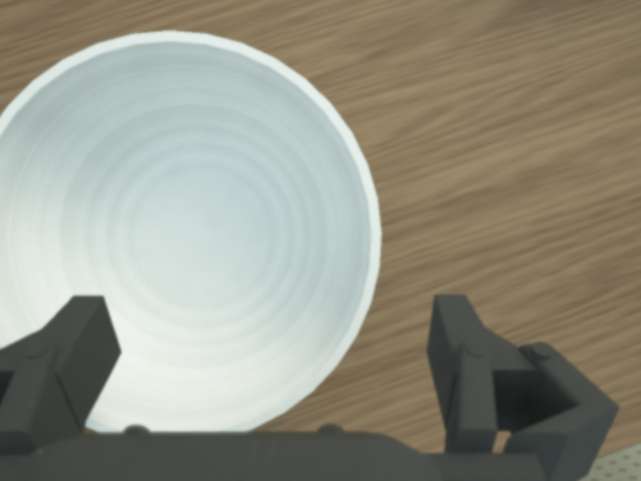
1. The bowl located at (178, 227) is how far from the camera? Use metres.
The z-distance from the camera to the bowl located at (178, 227) is 0.190 metres.
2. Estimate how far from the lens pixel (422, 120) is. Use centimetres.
From the lens, pixel (422, 120) is about 19.6 centimetres away.
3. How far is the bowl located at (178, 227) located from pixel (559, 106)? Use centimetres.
The direct distance between the bowl located at (178, 227) and pixel (559, 106) works out to 16.5 centimetres.
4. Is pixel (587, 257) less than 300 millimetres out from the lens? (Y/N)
Y
